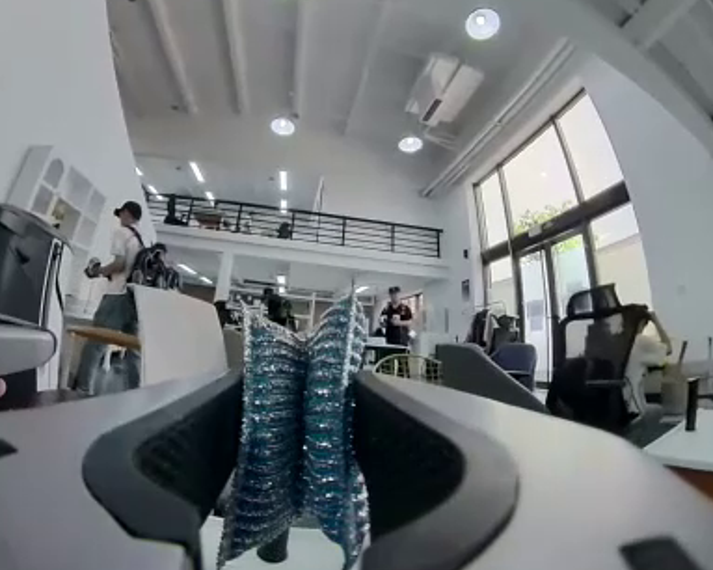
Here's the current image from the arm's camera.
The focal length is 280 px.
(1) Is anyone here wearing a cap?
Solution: Yes, the person standing on the left has a dark cap on.
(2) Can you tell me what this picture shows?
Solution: A gripper holds a shiny blue-green, ridged item in a bright, high-ceilinged room with a few people, chairs and an upper level behind a railing.
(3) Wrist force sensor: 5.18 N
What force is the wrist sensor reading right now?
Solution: 5.18 N
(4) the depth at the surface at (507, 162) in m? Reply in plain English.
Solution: Looks like 4.85 m.
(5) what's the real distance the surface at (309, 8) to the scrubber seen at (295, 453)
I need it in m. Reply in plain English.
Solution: That's roughly 5.32 m.
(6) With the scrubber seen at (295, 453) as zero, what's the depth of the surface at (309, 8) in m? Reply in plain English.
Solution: The surface at (309, 8) is farther by 3.02 m.
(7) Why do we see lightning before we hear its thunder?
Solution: Light travels through air much faster than sound does.
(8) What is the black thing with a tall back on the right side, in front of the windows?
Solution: It is an office chair with a headrest.
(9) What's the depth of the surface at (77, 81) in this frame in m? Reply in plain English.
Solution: The camera is 1.34 m from the surface at (77, 81).
